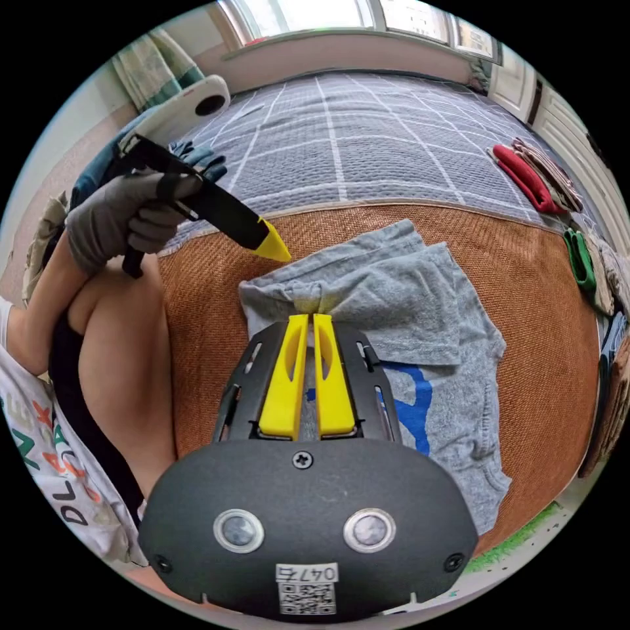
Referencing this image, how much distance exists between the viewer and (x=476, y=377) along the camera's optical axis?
166 millimetres

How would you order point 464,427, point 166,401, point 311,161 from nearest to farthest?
point 464,427 → point 166,401 → point 311,161

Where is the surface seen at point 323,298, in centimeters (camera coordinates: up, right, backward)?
(2.3, 0.6, -19.9)

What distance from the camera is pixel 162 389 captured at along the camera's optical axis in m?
0.214

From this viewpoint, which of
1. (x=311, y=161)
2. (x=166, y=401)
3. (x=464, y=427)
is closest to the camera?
(x=464, y=427)

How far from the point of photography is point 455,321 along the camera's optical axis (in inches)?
7.32

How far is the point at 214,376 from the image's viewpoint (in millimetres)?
220

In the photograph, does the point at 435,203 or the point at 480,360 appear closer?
the point at 480,360

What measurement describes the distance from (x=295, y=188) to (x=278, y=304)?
217 mm

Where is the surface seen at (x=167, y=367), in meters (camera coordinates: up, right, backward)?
(-0.077, -0.244, -0.232)

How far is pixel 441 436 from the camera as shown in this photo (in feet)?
0.523

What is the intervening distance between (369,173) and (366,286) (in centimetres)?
23.8

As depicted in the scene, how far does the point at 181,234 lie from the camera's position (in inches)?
11.44

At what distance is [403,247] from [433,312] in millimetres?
93

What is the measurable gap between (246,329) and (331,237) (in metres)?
0.169

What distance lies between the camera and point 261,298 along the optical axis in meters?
0.216

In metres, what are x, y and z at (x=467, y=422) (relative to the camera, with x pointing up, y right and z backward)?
(-0.122, 0.177, -0.154)

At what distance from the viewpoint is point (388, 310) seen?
0.626 ft

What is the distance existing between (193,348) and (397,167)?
0.471m

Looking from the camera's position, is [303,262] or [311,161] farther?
[311,161]

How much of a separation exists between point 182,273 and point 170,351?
0.135 m

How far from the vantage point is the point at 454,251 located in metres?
0.212
